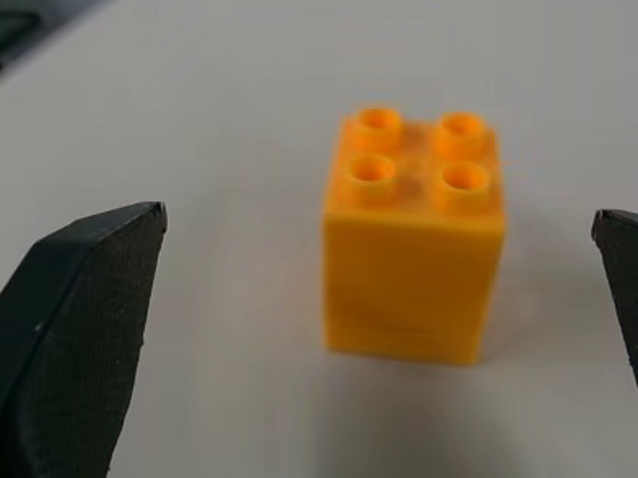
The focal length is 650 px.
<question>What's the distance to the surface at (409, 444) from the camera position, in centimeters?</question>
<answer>11.5 centimeters.</answer>
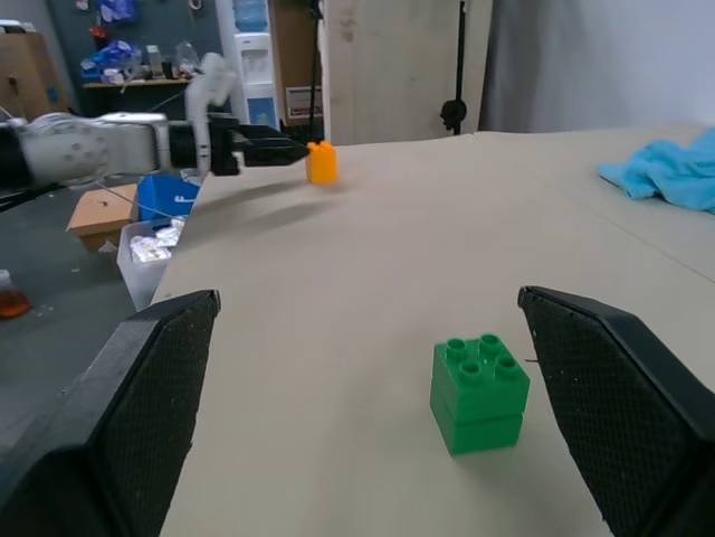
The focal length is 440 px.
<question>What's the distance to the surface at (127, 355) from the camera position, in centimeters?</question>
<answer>6.7 centimeters.</answer>
